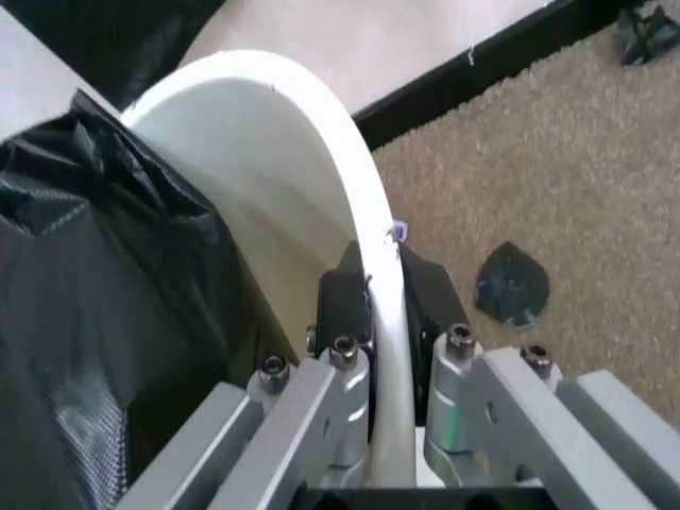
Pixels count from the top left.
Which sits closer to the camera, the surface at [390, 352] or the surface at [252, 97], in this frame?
The surface at [390, 352] is closer.

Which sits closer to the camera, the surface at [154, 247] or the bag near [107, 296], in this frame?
The bag near [107, 296] is closer.

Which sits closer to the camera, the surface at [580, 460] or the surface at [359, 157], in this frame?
The surface at [580, 460] is closer.

